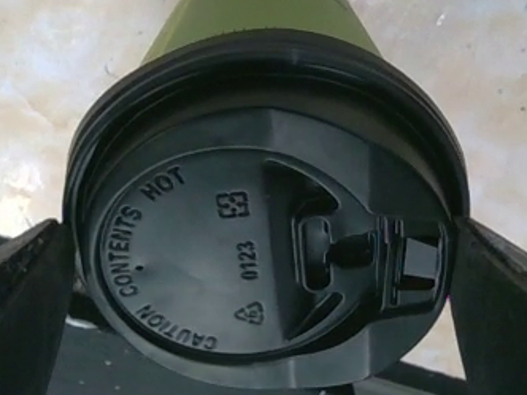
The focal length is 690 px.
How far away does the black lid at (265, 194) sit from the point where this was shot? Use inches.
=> 5.2 inches
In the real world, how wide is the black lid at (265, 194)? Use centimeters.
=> 7.8 centimeters
